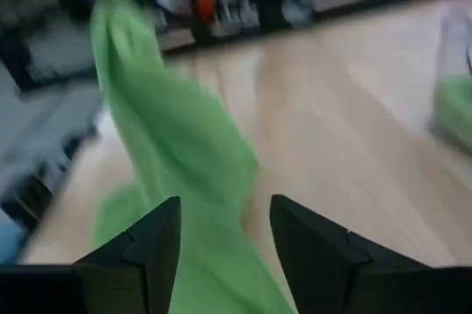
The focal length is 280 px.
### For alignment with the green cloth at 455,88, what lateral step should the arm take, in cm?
Right by 22.9 cm.

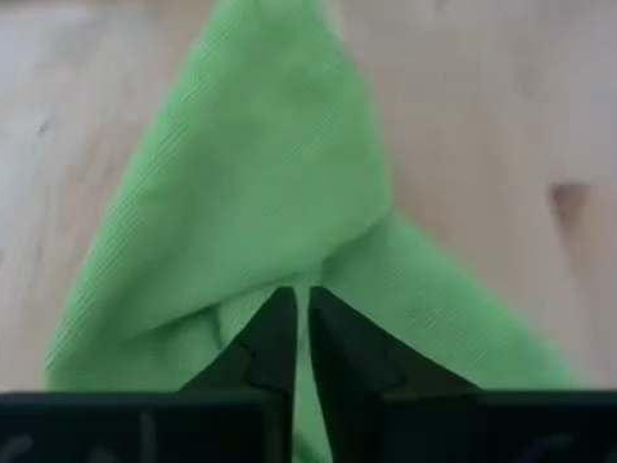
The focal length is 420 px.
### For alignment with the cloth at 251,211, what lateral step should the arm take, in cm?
Left by 1.5 cm.

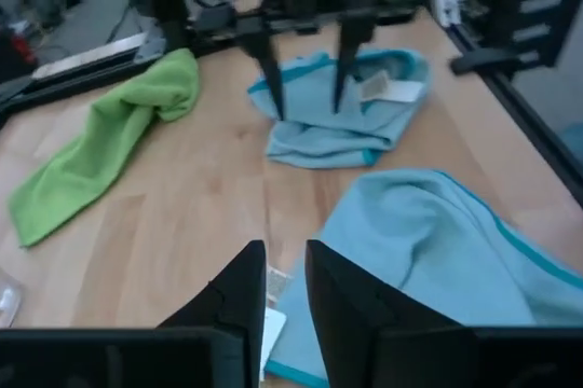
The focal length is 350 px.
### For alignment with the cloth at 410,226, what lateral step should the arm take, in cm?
Right by 10.5 cm.

